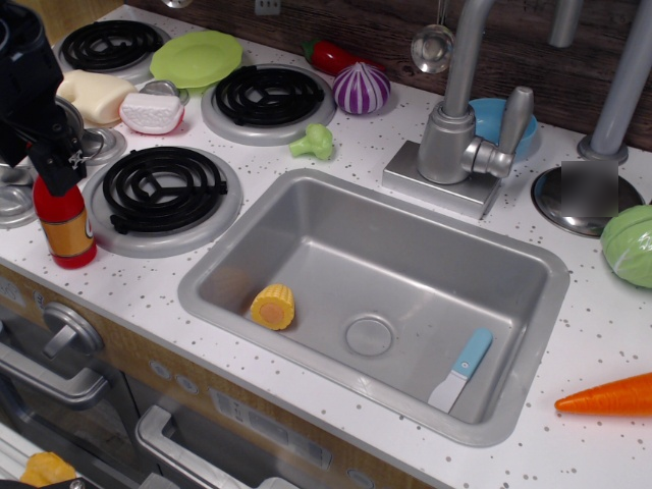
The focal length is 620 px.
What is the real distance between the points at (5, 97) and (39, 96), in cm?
2.2
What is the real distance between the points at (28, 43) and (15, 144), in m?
0.10
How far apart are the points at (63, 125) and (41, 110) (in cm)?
2.1
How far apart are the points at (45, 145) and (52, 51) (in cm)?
5.6
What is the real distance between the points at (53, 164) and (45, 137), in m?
0.02
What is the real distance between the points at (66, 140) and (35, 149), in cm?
2.2
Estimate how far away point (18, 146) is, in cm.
42.8
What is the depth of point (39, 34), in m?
0.36
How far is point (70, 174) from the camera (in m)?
0.41
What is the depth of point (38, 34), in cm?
35.6
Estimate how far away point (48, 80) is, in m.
0.38
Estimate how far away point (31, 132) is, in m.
0.38
